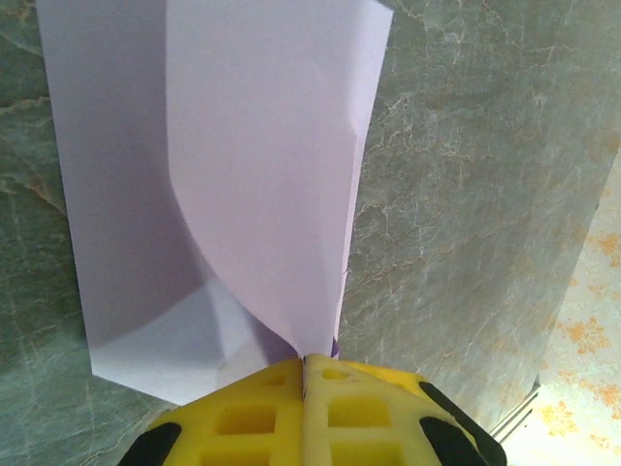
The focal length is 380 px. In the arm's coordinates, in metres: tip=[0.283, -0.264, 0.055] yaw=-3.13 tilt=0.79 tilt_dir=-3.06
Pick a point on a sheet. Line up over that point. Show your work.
Sheet: pixel (262, 165)
Spot straight below the gripper: (221, 310)
Offset right in the picture ≈ 0.020 m
Offset up in the picture ≈ 0.042 m
Picture right, in the arm's axes = (cos(yaw), sin(yaw)) = (cos(-3.13), sin(-3.13)) = (-1.000, -0.012)
Picture up, in the arm's axes = (-sin(yaw), cos(yaw)) = (0.012, -1.000)
Move = offset right × picture right + offset up × picture up = 0.020 × (-1.000, -0.012) + 0.042 × (0.012, -1.000) = (-0.019, -0.042) m
Target = tip + move = (0.283, -0.264) + (-0.019, -0.042) = (0.264, -0.306) m
Length of the move = √((-0.019)² + (-0.042)²) = 0.046 m
Lined up before the move (within 0.02 m)? 0.046 ≥ 0.02, so no
